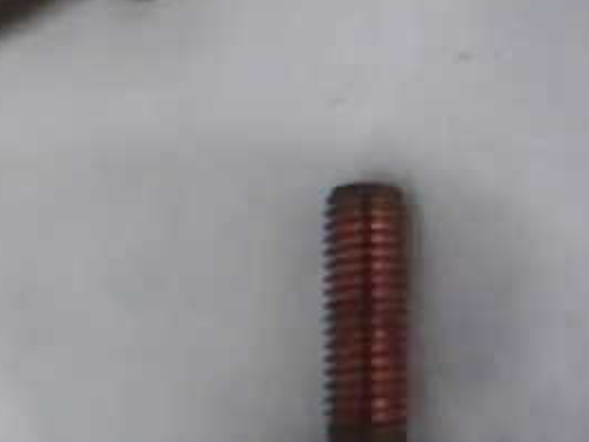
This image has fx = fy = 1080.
(1) What's the spatial distance between the surface at 576,12 and the bolt at 365,306? Round it.
Solution: 0.04 m
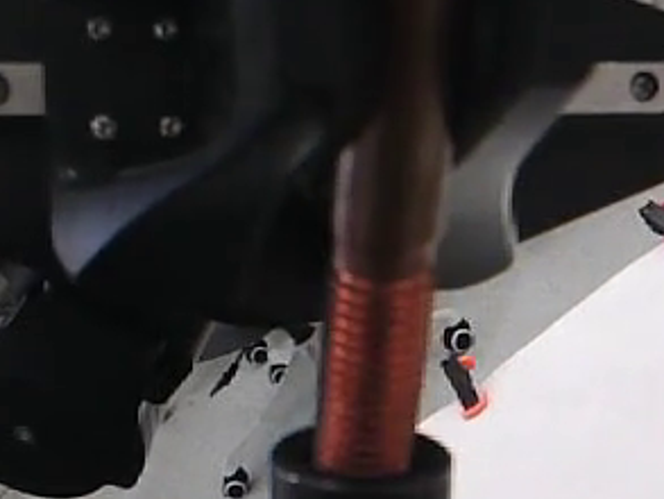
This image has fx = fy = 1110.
(2) What's the spatial distance between the surface at 613,155 and the surface at 481,89? Round it.
Solution: 0.08 m
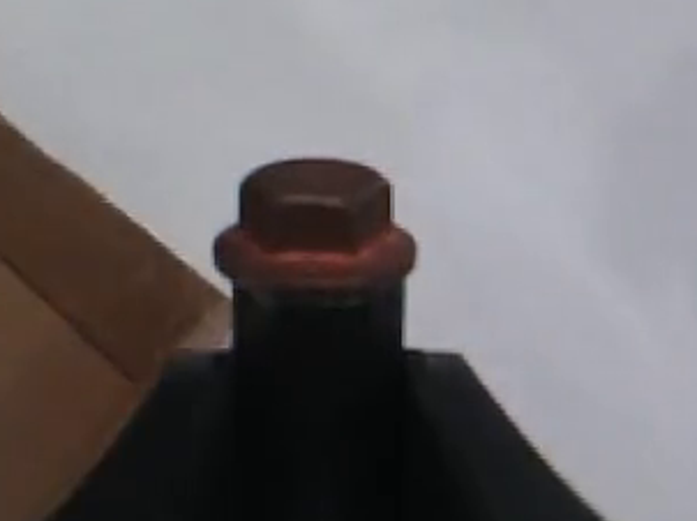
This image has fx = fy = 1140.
(3) What's the spatial distance between the sleeved bolt at 315,298 and the surface at 499,247? Round it.
Solution: 0.28 m
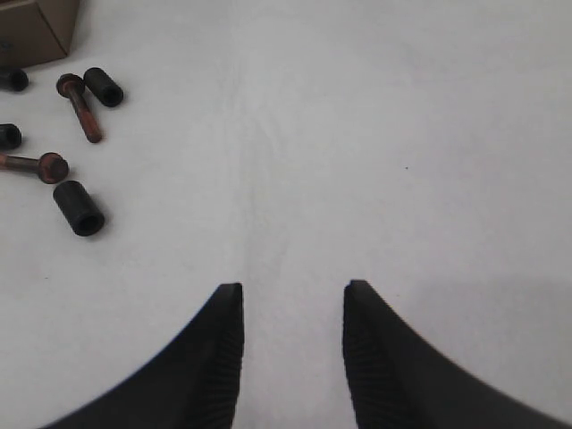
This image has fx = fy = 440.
(4) What's the spatial distance between the sleeve at 79,208 and the bolt at 79,107? Round it.
Solution: 0.11 m
